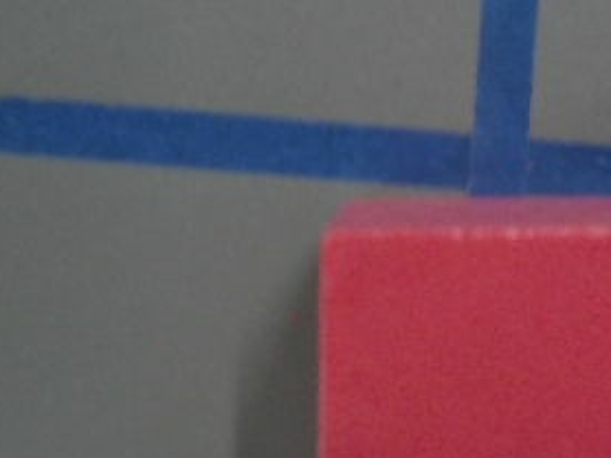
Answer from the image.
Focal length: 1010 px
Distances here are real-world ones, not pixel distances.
Input: Distance between the point at column 396, row 243 and the point at column 275, row 346 please
Answer in a sentence.
Output: Between the point at column 396, row 243 and the point at column 275, row 346, the distance is 59 mm.
Input: Distance between the point at column 431, row 139 and the point at column 297, row 263 please
Answer in a sentence.
Output: Between the point at column 431, row 139 and the point at column 297, row 263, the distance is 34 mm.
Input: Distance between the point at column 493, row 340 and the point at column 106, row 208 please
Answer in a sentence.
Output: Between the point at column 493, row 340 and the point at column 106, row 208, the distance is 85 mm.
Input: From the camera, how far is the point at column 431, row 139? Answer in a sentence.
Output: From the viewpoint of this photo, the point at column 431, row 139 is 184 mm away.
